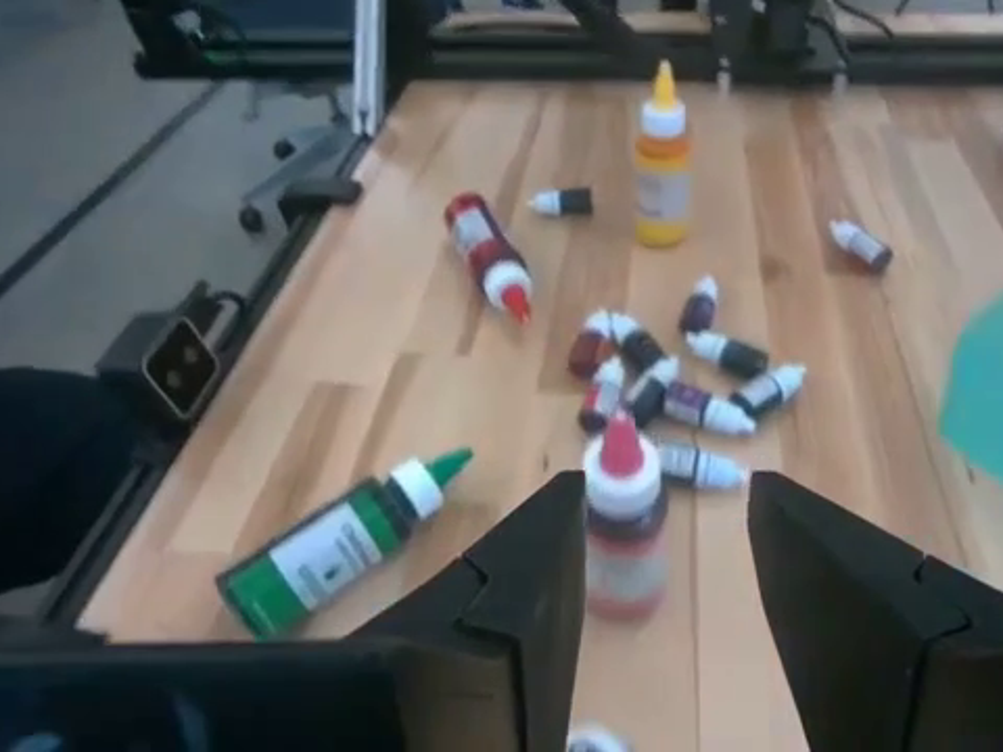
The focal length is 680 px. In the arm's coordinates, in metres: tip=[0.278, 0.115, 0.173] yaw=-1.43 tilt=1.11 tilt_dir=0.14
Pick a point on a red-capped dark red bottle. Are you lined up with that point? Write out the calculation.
Red-capped dark red bottle: at (623, 514)
Spot straight below the gripper: below the image
Error right in the image: about -0.004 m
Error up in the image: about 0.064 m
Image right, in the arm's axes = (cos(yaw), sin(yaw)) = (cos(-1.43), sin(-1.43)) = (0.140, -0.990)
Image up, in the arm's axes = (-sin(yaw), cos(yaw)) = (0.990, 0.140)
Move = error right * image right + error up * image up = -0.004 * (0.140, -0.990) + 0.064 * (0.990, 0.140) = (0.063, 0.013) m
Target = tip + move = (0.278, 0.115) + (0.063, 0.013) = (0.341, 0.128) m
Length of the move = sqrt(0.063^2 + 0.013^2) = 0.064 m
Lined up (within 0.02 m)? 0.064 >= 0.02, so no
